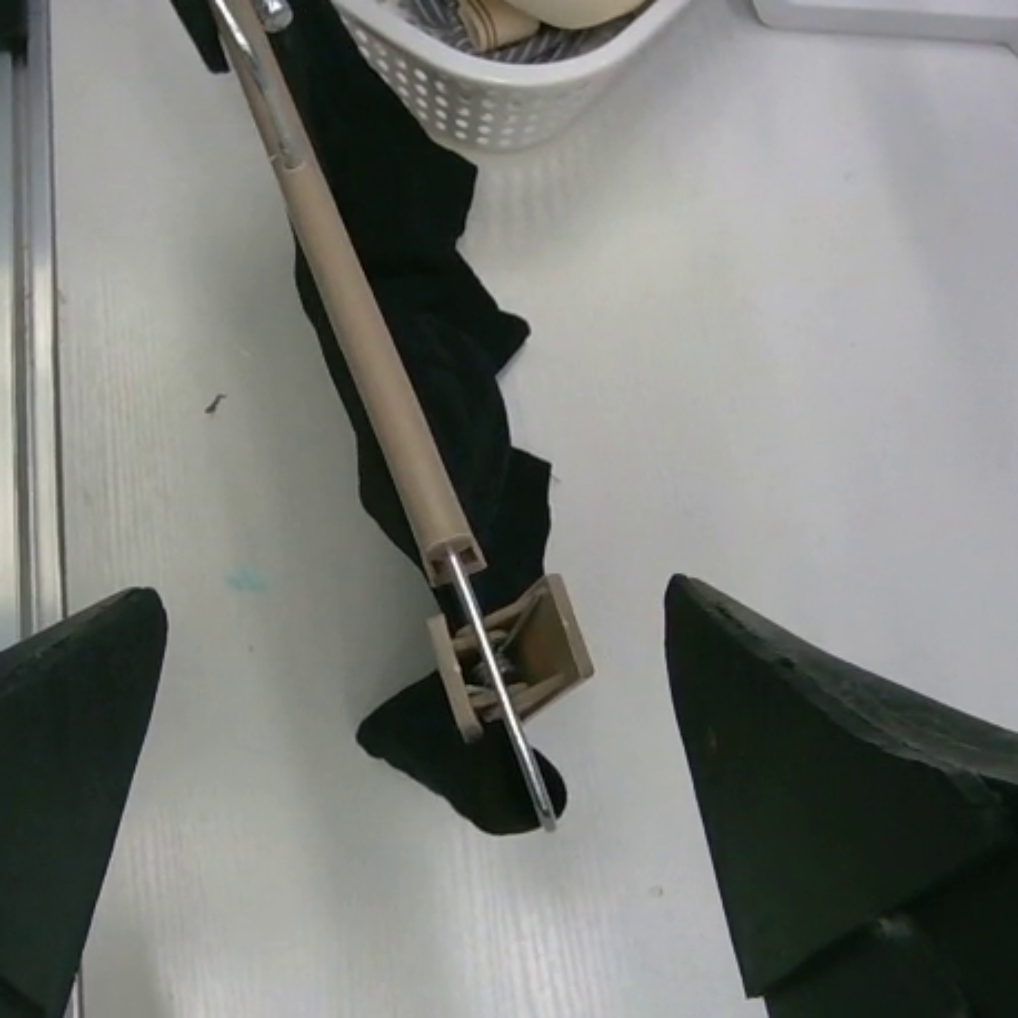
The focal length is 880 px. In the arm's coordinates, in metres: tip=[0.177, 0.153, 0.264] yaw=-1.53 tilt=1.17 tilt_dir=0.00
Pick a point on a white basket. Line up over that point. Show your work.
White basket: at (474, 101)
Where the gripper would land: (376, 701)
Offset right in the picture: about 0.040 m
Offset up in the picture: about 0.266 m
Picture right, in the arm's axes = (cos(yaw), sin(yaw)) = (cos(-1.53), sin(-1.53)) = (0.041, -0.999)
Picture up, in the arm's axes = (-sin(yaw), cos(yaw)) = (0.999, 0.041)
Move = offset right * picture right + offset up * picture up = 0.040 * (0.041, -0.999) + 0.266 * (0.999, 0.041) = (0.267, -0.029) m
Goal = tip + move = (0.177, 0.153) + (0.267, -0.029) = (0.444, 0.124) m
Distance to move = sqrt(0.267^2 + (-0.029)^2) = 0.269 m
Lined up before the move (within 0.02 m)? 0.269 >= 0.02, so no
